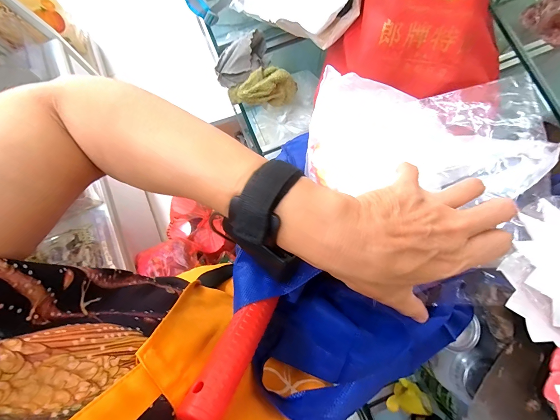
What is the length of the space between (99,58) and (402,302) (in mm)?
1741

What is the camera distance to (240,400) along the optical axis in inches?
7.96

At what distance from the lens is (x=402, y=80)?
1.243 feet

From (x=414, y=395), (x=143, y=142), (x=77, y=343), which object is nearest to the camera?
(x=77, y=343)

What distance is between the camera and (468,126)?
25.1 centimetres

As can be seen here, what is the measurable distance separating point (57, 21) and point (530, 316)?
1775mm

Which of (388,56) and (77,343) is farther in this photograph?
(388,56)

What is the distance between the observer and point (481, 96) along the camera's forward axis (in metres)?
0.255

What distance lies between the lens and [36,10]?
1.086 metres

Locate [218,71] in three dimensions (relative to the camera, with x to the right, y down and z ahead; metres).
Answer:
(-0.117, -0.264, 0.513)

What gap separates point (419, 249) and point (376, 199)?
4.4cm

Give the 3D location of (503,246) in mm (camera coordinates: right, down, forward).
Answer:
(158, 26, 190)

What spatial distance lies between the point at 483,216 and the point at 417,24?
0.920 ft

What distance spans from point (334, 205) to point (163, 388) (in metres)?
0.151

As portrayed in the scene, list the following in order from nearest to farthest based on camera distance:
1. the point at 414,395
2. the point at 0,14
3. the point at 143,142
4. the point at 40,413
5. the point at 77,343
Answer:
the point at 40,413, the point at 77,343, the point at 143,142, the point at 414,395, the point at 0,14

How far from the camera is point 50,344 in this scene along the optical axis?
0.135 metres

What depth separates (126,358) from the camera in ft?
0.518

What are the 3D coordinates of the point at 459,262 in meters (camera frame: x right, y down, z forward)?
(0.126, 0.037, 0.188)

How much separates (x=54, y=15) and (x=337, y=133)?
1540 mm

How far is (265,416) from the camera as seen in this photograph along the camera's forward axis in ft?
0.639

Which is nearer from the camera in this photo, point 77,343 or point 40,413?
point 40,413

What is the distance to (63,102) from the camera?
0.174 m

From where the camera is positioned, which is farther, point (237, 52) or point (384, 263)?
point (237, 52)
